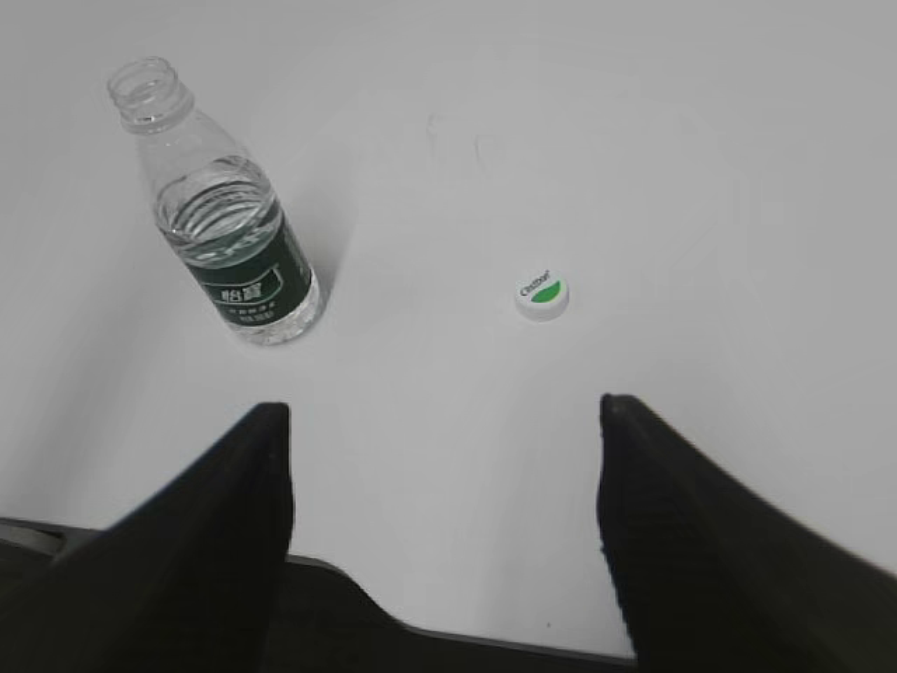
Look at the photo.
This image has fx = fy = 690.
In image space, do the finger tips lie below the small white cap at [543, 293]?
Yep.

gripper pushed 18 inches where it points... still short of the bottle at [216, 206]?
nope

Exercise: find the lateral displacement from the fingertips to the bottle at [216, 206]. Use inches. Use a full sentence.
The side-to-side move that centers the gripper on the bottle at [216, 206] is 4.1 inches to the left.

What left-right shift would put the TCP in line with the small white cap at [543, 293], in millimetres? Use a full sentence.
To line the gripper up with the small white cap at [543, 293], it needs to move 60 millimetres to the right.

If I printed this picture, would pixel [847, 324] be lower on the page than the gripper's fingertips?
Nope.

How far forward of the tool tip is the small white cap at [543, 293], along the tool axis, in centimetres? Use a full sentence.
The forward offset of the small white cap at [543, 293] from the gripper's fingertips along the approach axis is 25.7 centimetres.

